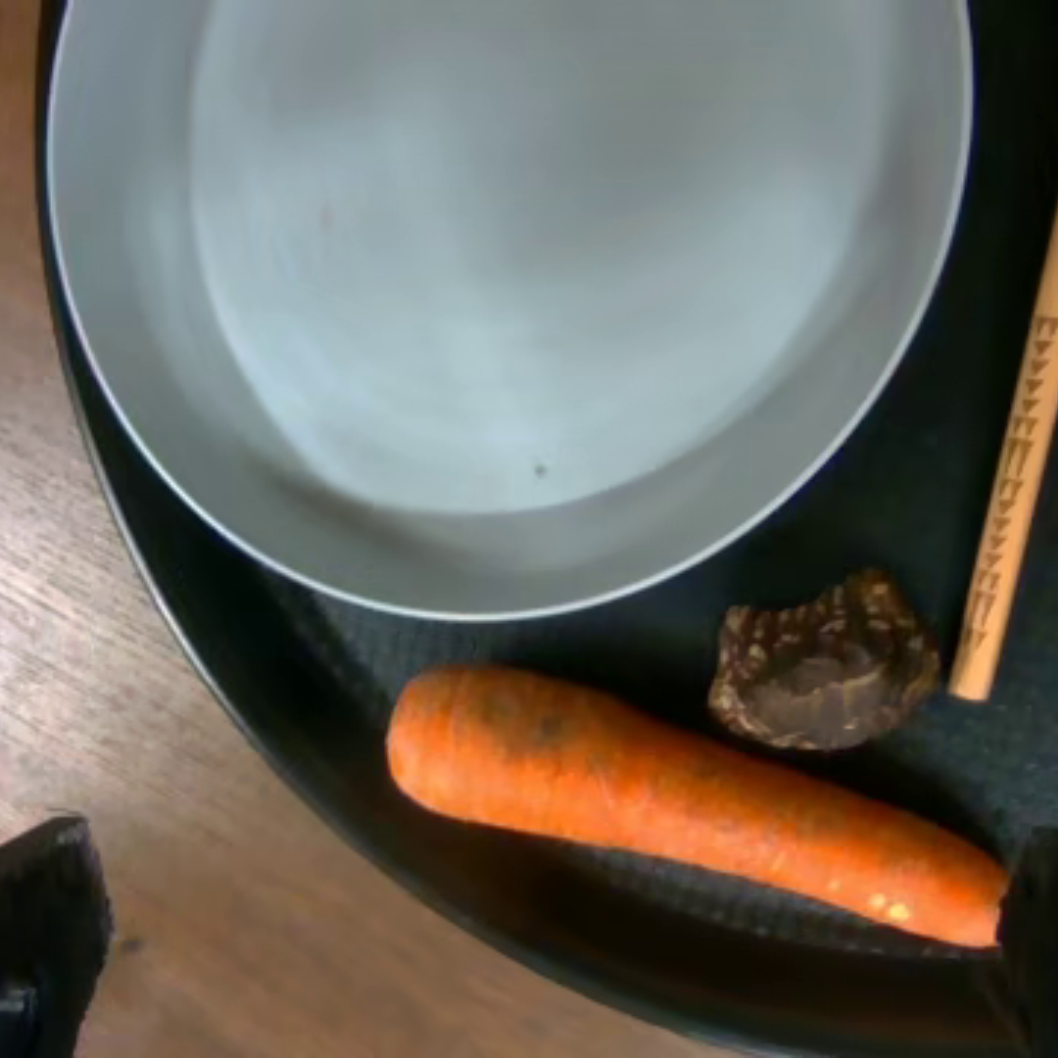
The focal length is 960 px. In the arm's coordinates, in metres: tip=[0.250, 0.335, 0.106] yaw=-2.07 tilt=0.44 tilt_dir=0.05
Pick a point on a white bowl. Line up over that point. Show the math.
White bowl: pixel (506, 248)
Going straight down, the gripper lands at: (679, 661)
Gap right in the image ≈ -0.038 m
Gap up in the image ≈ 0.089 m
Image right, in the arm's axes = (cos(yaw), sin(yaw)) = (cos(-2.07), sin(-2.07)) = (-0.479, -0.878)
Image up, in the arm's axes = (-sin(yaw), cos(yaw)) = (0.878, -0.479)
Move = gap right × image right + gap up × image up = -0.038 × (-0.479, -0.878) + 0.089 × (0.878, -0.479) = (0.096, -0.009) m
Target = tip + move = (0.250, 0.335) + (0.096, -0.009) = (0.346, 0.326) m
Length of the move = √(0.096² + (-0.009)²) = 0.096 m
Lined up to begin with (within 0.02 m)? 0.096 ≥ 0.02, so no
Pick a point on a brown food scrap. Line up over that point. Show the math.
Brown food scrap: pixel (827, 662)
Going straight down, the gripper lands at: (679, 661)
Gap right in the image ≈ 0.029 m
Gap up in the image ≈ 0.006 m
Image right, in the arm's axes = (cos(yaw), sin(yaw)) = (cos(-2.07), sin(-2.07)) = (-0.479, -0.878)
Image up, in the arm's axes = (-sin(yaw), cos(yaw)) = (0.878, -0.479)
Move = gap right × image right + gap up × image up = 0.029 × (-0.479, -0.878) + 0.006 × (0.878, -0.479) = (-0.009, -0.028) m
Target = tip + move = (0.250, 0.335) + (-0.009, -0.028) = (0.241, 0.307) m
Length of the move = √((-0.009)² + (-0.028)²) = 0.029 m
Lined up to begin with (within 0.02 m)? 0.029 ≥ 0.02, so no
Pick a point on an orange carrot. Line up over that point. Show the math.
Orange carrot: pixel (524, 753)
Going straight down, the gripper lands at: (679, 661)
Gap right in the image ≈ -0.027 m
Gap up in the image ≈ -0.013 m
Image right, in the arm's axes = (cos(yaw), sin(yaw)) = (cos(-2.07), sin(-2.07)) = (-0.479, -0.878)
Image up, in the arm's axes = (-sin(yaw), cos(yaw)) = (0.878, -0.479)
Move = gap right × image right + gap up × image up = -0.027 × (-0.479, -0.878) + (-0.013) × (0.878, -0.479) = (0.002, 0.030) m
Target = tip + move = (0.250, 0.335) + (0.002, 0.030) = (0.252, 0.365) m
Length of the move = √(0.002² + 0.030²) = 0.030 m
Lined up to begin with (within 0.02 m)? 0.030 ≥ 0.02, so no
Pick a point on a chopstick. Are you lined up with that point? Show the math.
Chopstick: pixel (1035, 415)
Going straight down, the gripper lands at: (679, 661)
Gap right in the image ≈ 0.067 m
Gap up in the image ≈ 0.051 m
Image right, in the arm's axes = (cos(yaw), sin(yaw)) = (cos(-2.07), sin(-2.07)) = (-0.479, -0.878)
Image up, in the arm's axes = (-sin(yaw), cos(yaw)) = (0.878, -0.479)
Move = gap right × image right + gap up × image up = 0.067 × (-0.479, -0.878) + 0.051 × (0.878, -0.479) = (0.013, -0.083) m
Target = tip + move = (0.250, 0.335) + (0.013, -0.083) = (0.263, 0.252) m
Length of the move = √(0.013² + (-0.083)²) = 0.084 m
Lined up (within 0.02 m)? 0.084 ≥ 0.02, so no
